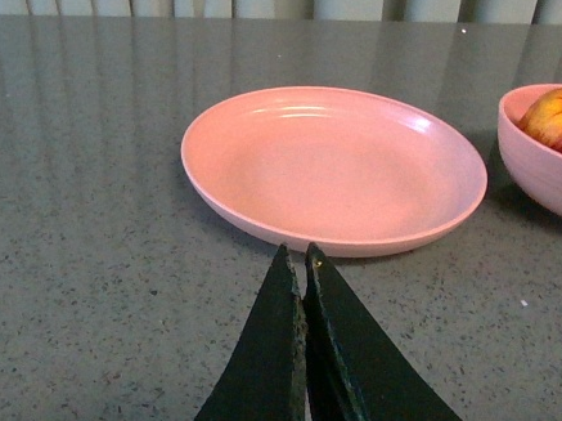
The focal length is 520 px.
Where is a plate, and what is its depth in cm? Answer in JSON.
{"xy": [354, 173], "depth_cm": 35.4}
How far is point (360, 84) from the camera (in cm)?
52.0
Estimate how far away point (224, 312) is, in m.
0.25
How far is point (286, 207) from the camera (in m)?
0.32
